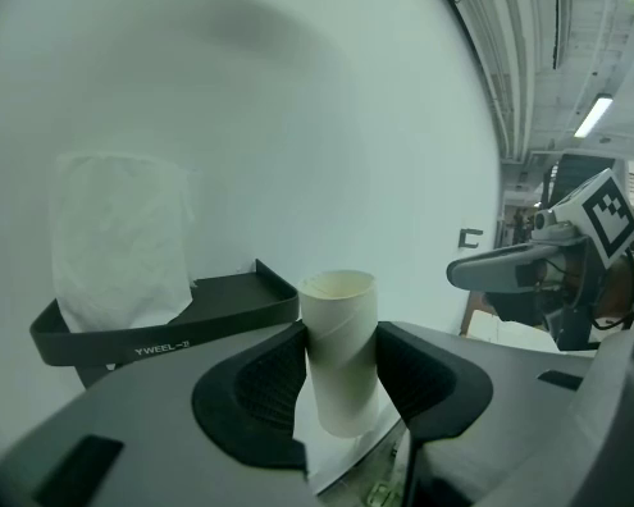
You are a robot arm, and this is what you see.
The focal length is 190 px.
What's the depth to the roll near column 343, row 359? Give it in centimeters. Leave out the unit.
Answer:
8.9
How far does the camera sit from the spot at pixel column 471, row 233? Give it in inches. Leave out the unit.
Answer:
33.1
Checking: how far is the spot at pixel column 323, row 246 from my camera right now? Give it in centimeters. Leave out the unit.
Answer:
28.1
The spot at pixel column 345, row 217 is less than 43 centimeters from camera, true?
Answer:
yes
